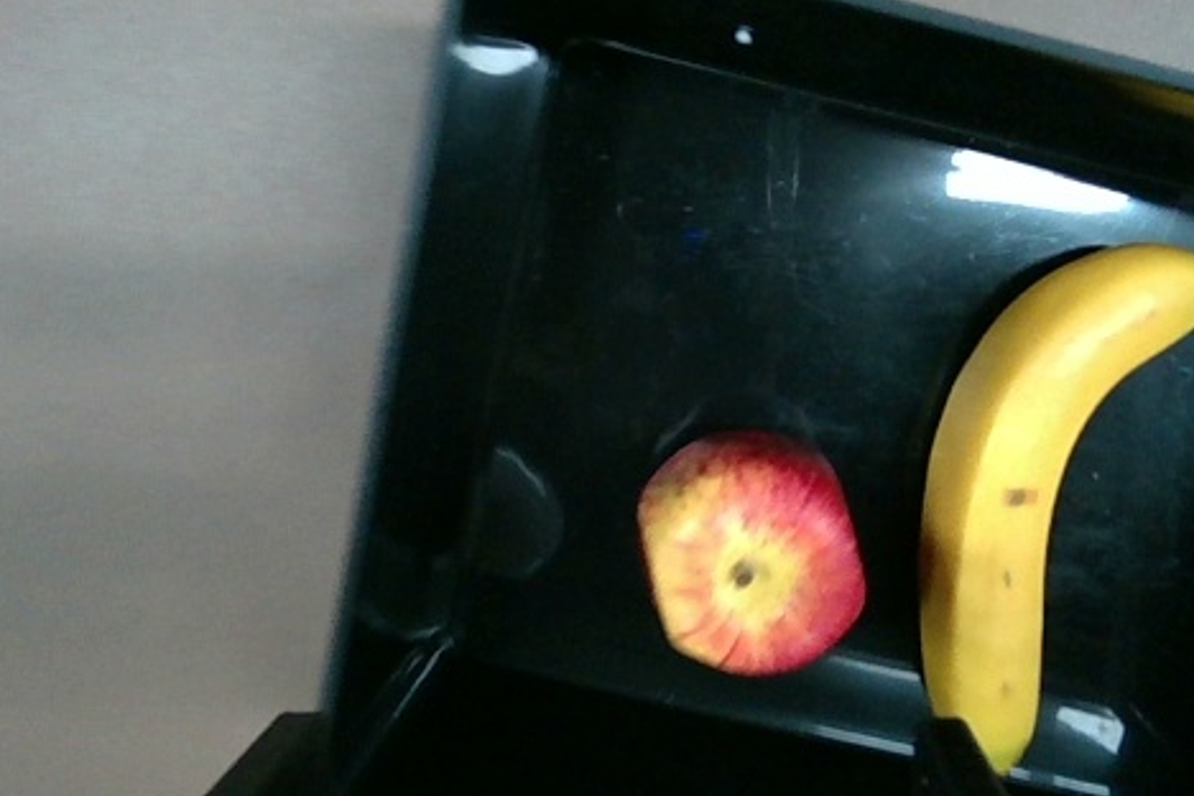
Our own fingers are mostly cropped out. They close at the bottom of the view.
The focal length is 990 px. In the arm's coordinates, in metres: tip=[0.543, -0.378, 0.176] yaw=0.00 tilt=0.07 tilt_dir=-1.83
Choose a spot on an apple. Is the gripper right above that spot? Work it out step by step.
Apple: at (748, 552)
Where the gripper would land: (655, 550)
Error right in the picture ≈ 0.027 m
Error up in the picture ≈ 0.001 m
Picture right, in the arm's axes = (cos(yaw), sin(yaw)) = (cos(0.00), sin(0.00)) = (1.000, 0.000)
Picture up, in the arm's axes = (-sin(yaw), cos(yaw)) = (0.000, 1.000)
Move = error right · picture right + error up · picture up = 0.027 · (1.000, 0.000) + 0.001 · (0.000, 1.000) = (0.027, 0.001) m
New position = tip + move = (0.543, -0.378) + (0.027, 0.001) = (0.570, -0.377) m
Length of the move = √(0.027² + 0.001²) = 0.027 m
Lined up (within 0.02 m)? 0.027 ≥ 0.02, so no
